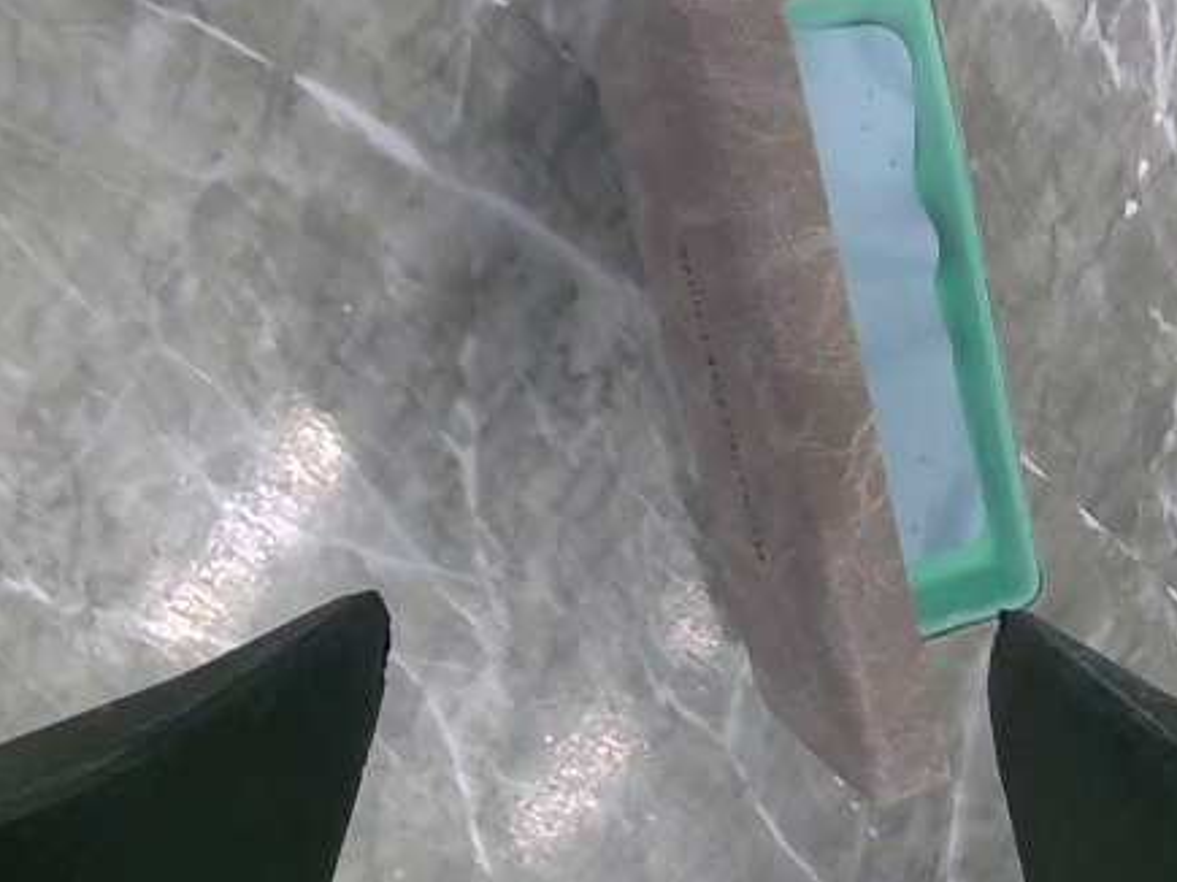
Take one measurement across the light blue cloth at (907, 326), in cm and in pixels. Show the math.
Real span: about 13.1 cm
Endpoints: (848, 29), (951, 546)
Apparent span = sqrt((951 - 848)^2 + (546 - 29)^2) = 527 px
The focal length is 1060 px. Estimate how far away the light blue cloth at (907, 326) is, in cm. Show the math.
Depth = focal length * real span / apparent span = 1060 * 13.1 / 527 = 26.3 cm
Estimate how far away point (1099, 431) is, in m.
0.293
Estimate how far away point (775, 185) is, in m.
0.174
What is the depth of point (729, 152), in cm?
17.1
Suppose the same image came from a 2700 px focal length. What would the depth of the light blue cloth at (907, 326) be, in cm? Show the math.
Depth = focal length * real span / apparent span = 2700 * 13.1 / 527 = 67.1 cm
